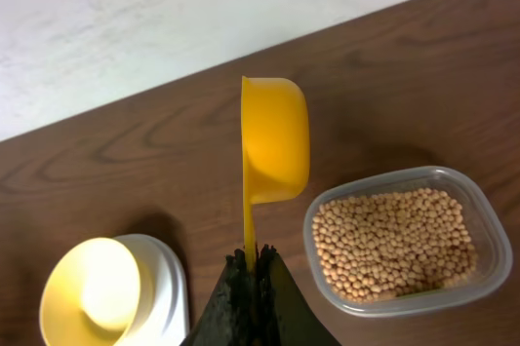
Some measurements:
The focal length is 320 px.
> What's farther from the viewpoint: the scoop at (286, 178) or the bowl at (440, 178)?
The bowl.
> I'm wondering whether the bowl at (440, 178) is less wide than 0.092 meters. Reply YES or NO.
NO.
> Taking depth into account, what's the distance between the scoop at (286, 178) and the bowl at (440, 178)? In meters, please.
Around 0.251 meters.
